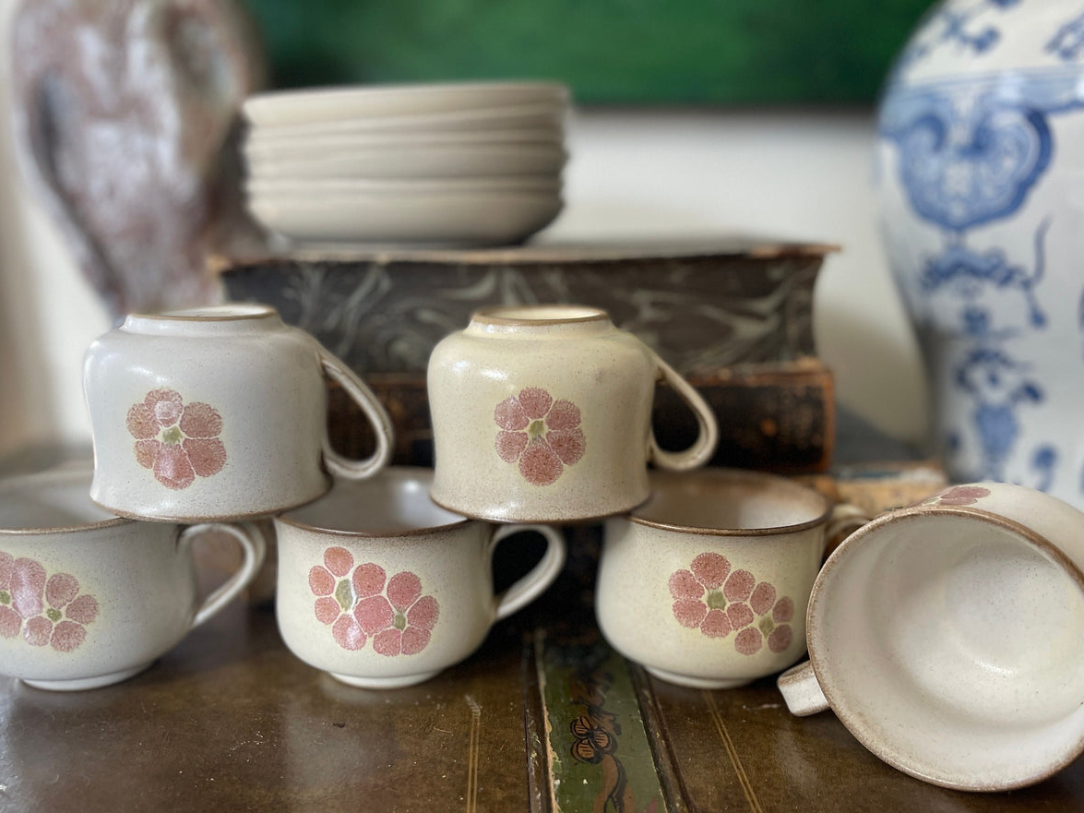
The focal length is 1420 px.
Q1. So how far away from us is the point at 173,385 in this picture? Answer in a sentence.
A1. The range from the camera to the point at 173,385 is 46.7 cm.

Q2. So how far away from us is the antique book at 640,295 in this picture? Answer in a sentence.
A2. The range from the camera to the antique book at 640,295 is 56.3 cm.

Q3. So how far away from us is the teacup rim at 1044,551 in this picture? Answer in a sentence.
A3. The range from the camera to the teacup rim at 1044,551 is 41.1 cm.

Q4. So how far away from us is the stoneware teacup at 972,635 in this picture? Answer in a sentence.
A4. The range from the camera to the stoneware teacup at 972,635 is 47.7 cm.

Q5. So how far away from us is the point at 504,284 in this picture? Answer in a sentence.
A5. The range from the camera to the point at 504,284 is 56.0 cm.

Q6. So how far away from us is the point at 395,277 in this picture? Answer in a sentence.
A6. The range from the camera to the point at 395,277 is 56.0 cm.

